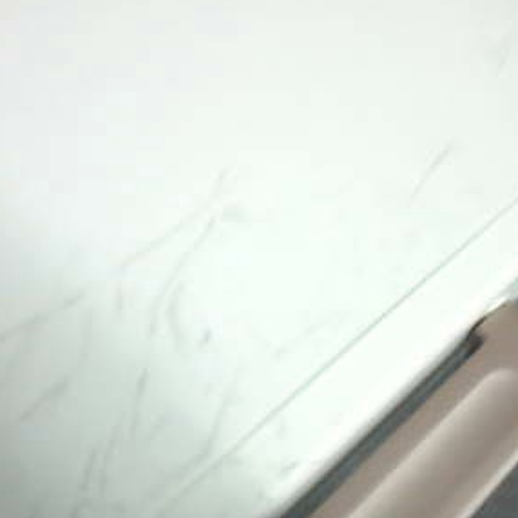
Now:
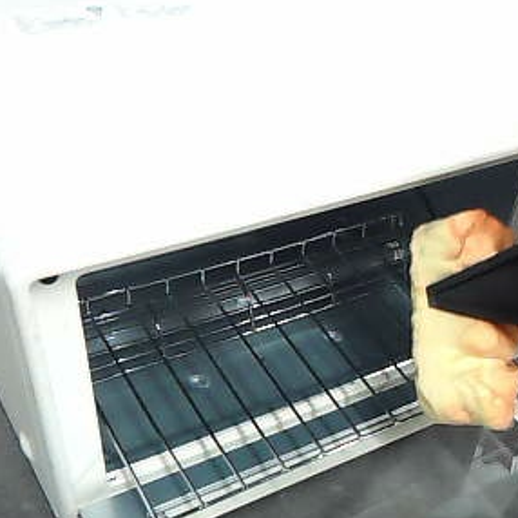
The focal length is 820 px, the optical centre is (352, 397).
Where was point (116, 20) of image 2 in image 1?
out of view
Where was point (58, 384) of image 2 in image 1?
out of view
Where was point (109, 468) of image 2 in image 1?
out of view
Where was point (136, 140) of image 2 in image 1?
out of view
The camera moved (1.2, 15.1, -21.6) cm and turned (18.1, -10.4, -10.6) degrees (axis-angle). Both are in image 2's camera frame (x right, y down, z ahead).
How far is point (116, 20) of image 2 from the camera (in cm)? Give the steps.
Match in image 1: out of view, so can't triangulate
Depth by eye ≈ 43.4 cm
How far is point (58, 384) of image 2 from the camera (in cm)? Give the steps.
Match in image 1: out of view, so can't triangulate
Depth by eye ≈ 34.6 cm
